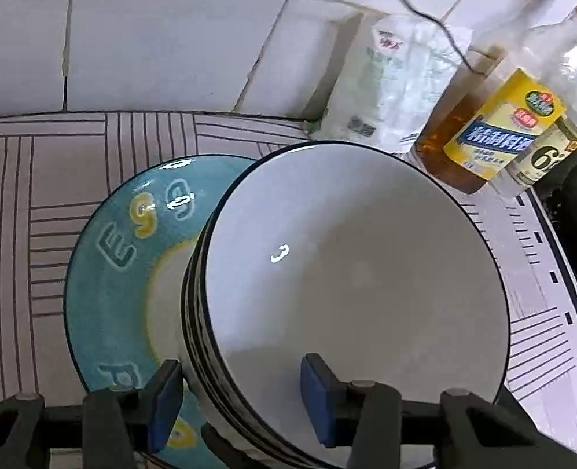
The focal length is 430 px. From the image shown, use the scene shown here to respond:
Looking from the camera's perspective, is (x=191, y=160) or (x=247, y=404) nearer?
(x=247, y=404)

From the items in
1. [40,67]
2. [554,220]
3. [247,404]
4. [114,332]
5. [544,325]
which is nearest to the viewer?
[247,404]

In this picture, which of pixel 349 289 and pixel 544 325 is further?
pixel 544 325

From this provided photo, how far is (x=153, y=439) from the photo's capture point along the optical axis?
0.094 meters

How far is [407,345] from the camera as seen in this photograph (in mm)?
175

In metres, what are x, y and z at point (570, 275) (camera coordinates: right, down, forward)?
(0.397, 0.046, 0.510)

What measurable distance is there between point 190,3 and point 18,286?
0.214 metres

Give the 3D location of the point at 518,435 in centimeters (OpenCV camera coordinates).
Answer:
(4.9, 4.0, 7.3)

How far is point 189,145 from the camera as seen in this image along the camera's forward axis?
0.325 m

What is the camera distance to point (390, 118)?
0.348 metres

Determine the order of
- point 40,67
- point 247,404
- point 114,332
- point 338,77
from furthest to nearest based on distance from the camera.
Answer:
point 338,77, point 40,67, point 114,332, point 247,404

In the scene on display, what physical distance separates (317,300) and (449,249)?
0.203 feet

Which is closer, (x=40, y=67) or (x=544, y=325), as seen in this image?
(x=40, y=67)

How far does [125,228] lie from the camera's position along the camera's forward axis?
23.5cm

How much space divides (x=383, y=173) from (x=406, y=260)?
0.126 ft

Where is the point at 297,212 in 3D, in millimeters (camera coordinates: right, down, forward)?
(4, -9, 177)

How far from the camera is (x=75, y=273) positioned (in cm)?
20.1

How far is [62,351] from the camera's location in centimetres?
22.1

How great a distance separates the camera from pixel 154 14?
0.826 ft

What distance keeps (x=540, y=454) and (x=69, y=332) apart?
19.9 centimetres

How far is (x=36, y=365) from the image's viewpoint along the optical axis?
21.0cm

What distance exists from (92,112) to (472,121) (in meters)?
0.345

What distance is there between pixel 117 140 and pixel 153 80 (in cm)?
5.4
